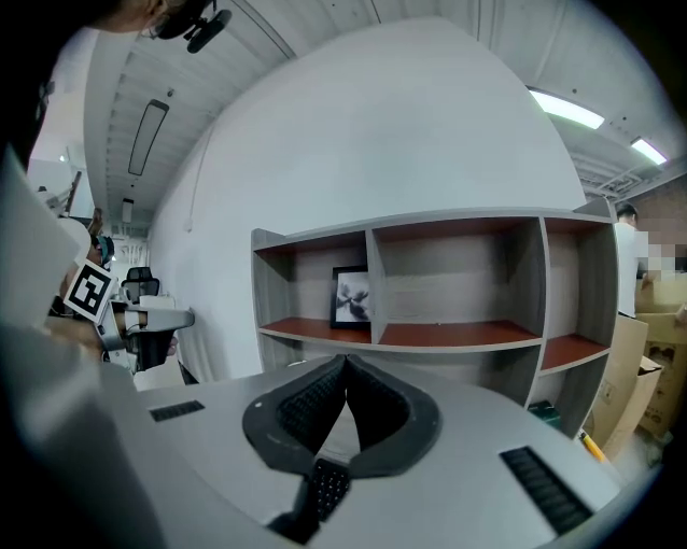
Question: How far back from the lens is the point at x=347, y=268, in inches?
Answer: 16.1 inches

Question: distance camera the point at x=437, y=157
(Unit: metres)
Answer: 0.335 metres

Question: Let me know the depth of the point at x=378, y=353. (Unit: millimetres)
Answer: 396 millimetres

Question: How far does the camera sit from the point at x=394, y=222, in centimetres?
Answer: 26.5 centimetres

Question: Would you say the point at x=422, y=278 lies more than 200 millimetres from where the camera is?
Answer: yes

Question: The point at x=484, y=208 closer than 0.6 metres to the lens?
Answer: yes

